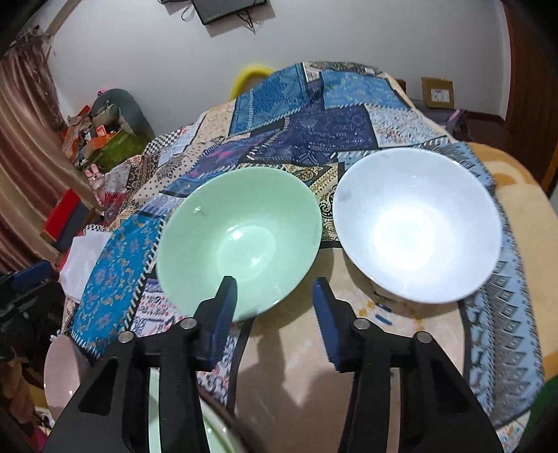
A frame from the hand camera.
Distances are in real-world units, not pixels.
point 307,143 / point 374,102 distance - 8.6 inches.
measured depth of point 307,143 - 12.7 inches.
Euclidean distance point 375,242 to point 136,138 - 69.1 inches.
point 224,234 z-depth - 8.9 inches.
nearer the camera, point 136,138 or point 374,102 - Point 374,102.
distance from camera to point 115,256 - 11.7 inches.
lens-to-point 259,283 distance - 7.3 inches.
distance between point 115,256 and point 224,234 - 9.2 inches.
